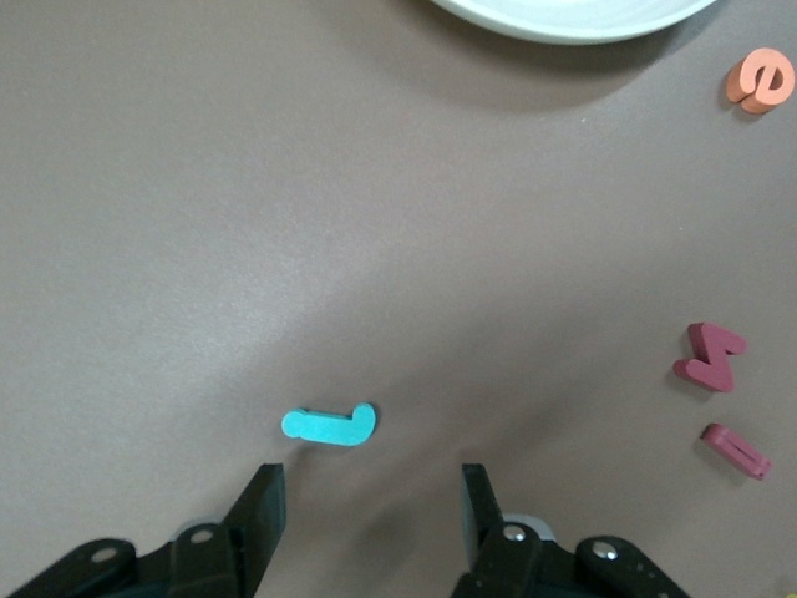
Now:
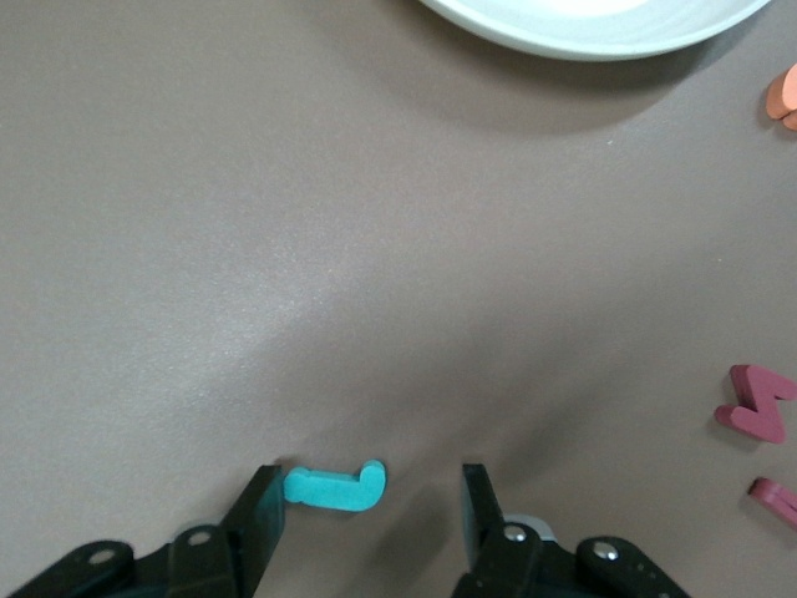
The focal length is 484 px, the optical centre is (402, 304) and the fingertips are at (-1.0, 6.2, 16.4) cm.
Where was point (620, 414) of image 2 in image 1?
[598, 382]
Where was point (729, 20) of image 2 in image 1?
[693, 7]
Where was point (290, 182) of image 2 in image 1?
[292, 151]
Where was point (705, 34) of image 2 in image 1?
[671, 20]
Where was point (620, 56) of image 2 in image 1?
[594, 40]
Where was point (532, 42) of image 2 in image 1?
[513, 26]
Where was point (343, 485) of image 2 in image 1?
[337, 423]
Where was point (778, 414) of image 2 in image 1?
[729, 366]
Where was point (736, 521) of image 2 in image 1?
[691, 465]
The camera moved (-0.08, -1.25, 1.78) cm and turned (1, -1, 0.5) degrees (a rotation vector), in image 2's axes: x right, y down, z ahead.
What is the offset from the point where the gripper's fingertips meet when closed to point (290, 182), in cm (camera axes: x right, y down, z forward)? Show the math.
Same point in image 1: (292, 151)
Lens distortion: small
Without the rotation = (292, 151) rotated by (-1, 1, -0.5) degrees = (300, 162)
Disparity in y = 162 - 182 = -20 px
Pixels from centre = 162 - 304 = -142 px
Depth = (focal length · move down - pixels from centre · move ahead) / disparity = (484 · (-1.25) - (-142) · 1.78) / (-20) = (-605 - (-252.76)) / (-20) = -352.24 / (-20) = 17.6 cm
Right of the camera = (x - centre x) · depth / focal length = (290 - 402) · 17.6 / 484 = -4.1 cm
Down from the camera = (y - centre y) · depth / focal length = (182 - 304) · 17.6 / 484 = -4.4 cm
From the fingertips = (right, down, depth) - fingertips = (-4.1, -4.4, 17.6) - (-1.0, 6.2, 16.4) = (-3.1, -10.6, 1.2) cm
Would the fingertips close on that exact spot? no
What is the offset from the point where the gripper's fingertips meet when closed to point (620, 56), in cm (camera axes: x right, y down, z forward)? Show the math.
Same point in image 1: (594, 40)
Lens distortion: small, but the point shifts too little to triangulate reliably
Depth by eye ≈ 16.1 cm
Right of the camera ≈ 7.4 cm
Down from the camera ≈ -8.4 cm
From the fingertips = (right, down, depth) - fingertips = (7.4, -8.4, 16.1) - (-1.0, 6.2, 16.4) = (8.4, -14.6, -0.3) cm
Would the fingertips close on that exact spot? no
